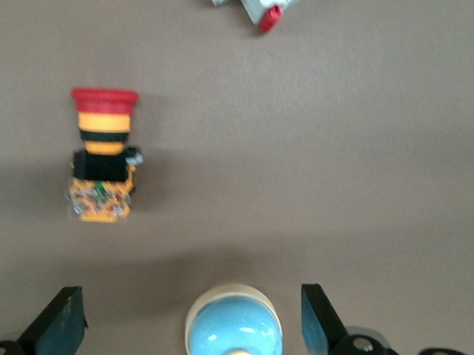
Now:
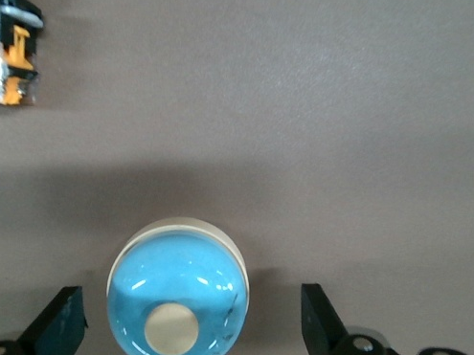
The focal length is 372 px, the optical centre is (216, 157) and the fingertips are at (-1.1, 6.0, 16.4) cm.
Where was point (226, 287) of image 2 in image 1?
[269, 334]
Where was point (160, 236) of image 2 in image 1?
[223, 302]
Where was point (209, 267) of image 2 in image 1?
[258, 323]
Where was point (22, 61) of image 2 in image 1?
[131, 186]
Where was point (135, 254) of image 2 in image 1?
[208, 315]
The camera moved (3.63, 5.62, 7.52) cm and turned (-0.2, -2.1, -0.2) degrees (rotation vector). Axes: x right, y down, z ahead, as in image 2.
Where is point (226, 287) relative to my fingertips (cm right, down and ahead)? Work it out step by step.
In image 1: (269, 334)
Lens distortion: small
Without the rotation = (269, 334) rotated by (0.2, 2.1, 0.2) degrees = (282, 334)
Shift in x = 282 - 226 = 56 px
Pixels from centre = 282 - 216 = 66 px
Depth = (focal length * move right - pixels from centre * move ahead) / shift = (372 * 3.63 - 66 * 7.52) / 56 = (1350.36 - 496.32) / 56 = 854.04 / 56 = 15.3 cm
Right of the camera = (x - centre x) * depth / focal length = (226 - 216) * 15.3 / 372 = 0.4 cm
Down from the camera = (y - centre y) * depth / focal length = (287 - 157) * 15.3 / 372 = 5.3 cm
From the fingertips = (right, down, depth) - fingertips = (0.4, 5.3, 15.3) - (-1.1, 6.0, 16.4) = (1.5, -0.7, -1.1) cm
If I closed now, would that point be between the fingertips? yes
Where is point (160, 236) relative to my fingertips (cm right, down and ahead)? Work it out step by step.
In image 1: (223, 302)
Lens distortion: small
Without the rotation = (223, 302) rotated by (0.2, 2.1, 0.2) degrees = (236, 301)
Shift in x = 236 - 160 = 76 px
Pixels from centre = 236 - 216 = 20 px
Depth = (focal length * move right - pixels from centre * move ahead) / shift = (372 * 3.63 - 20 * 7.52) / 76 = (1350.36 - 150.4) / 76 = 1199.96 / 76 = 15.8 cm
Right of the camera = (x - centre x) * depth / focal length = (160 - 216) * 15.8 / 372 = -2.4 cm
Down from the camera = (y - centre y) * depth / focal length = (236 - 157) * 15.8 / 372 = 3.4 cm
From the fingertips = (right, down, depth) - fingertips = (-2.4, 3.4, 15.8) - (-1.1, 6.0, 16.4) = (-1.3, -2.6, -0.6) cm
If I closed now, would that point be between the fingertips? no
